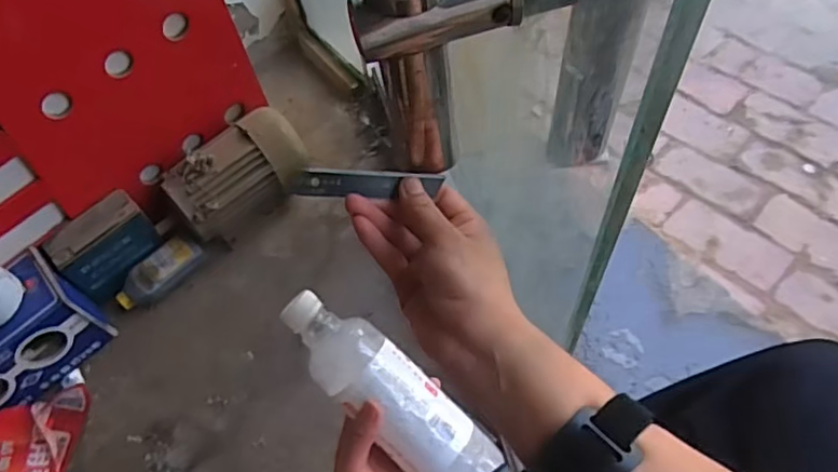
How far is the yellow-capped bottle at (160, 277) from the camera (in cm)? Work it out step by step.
Edges: (119, 304), (197, 244)
True span ≈ 20.3 cm
Span in the image = √((197 - 119)² + (304 - 244)²) = 98 px
Focal length ≈ 630 px
Depth = focal length · true span / span in the image = 630 · 20.3 / 98 = 130.5 cm
